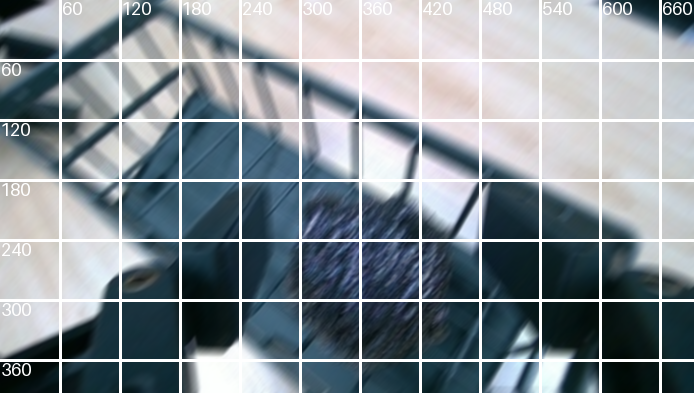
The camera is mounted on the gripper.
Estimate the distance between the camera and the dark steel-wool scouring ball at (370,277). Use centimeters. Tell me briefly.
Roughly 11.3 cm from the viewpoint.
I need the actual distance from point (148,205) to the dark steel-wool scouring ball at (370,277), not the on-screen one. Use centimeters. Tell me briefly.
approx 16.1 cm
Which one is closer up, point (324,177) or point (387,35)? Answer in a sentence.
I'd say point (324,177).
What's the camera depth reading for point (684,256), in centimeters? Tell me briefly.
About 20.3 cm.
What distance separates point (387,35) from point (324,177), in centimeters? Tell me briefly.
Just about 16.4 cm.
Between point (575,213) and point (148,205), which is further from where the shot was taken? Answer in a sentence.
The more distant is point (148,205).
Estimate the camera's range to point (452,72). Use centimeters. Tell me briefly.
Close to 28.3 cm.
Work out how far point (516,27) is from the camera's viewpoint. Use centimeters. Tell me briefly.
Roughly 30.5 cm.
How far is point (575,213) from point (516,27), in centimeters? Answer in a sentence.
It's about 26.8 cm.
